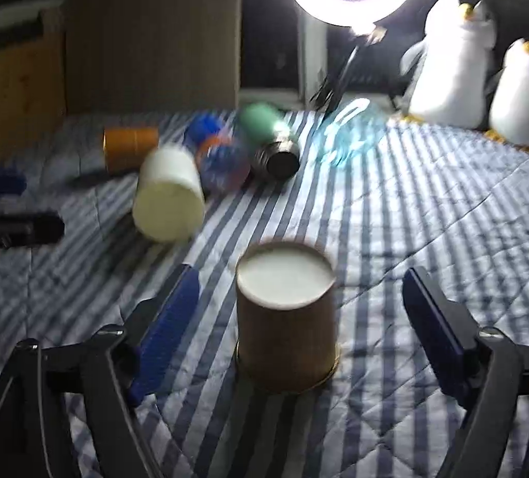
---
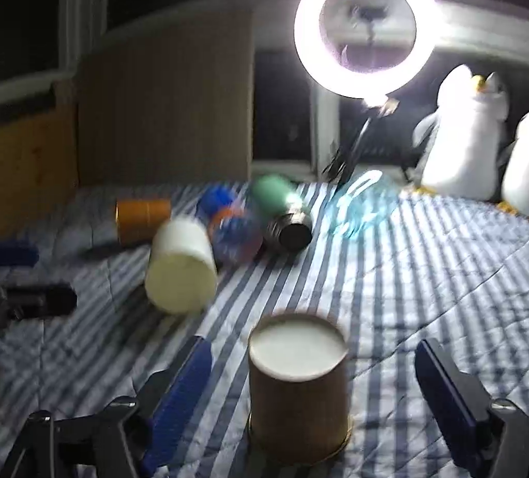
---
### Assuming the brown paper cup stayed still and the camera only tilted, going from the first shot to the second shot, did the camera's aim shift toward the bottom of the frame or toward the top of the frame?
Toward the top of the frame.

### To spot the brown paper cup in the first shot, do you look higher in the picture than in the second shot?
Yes.

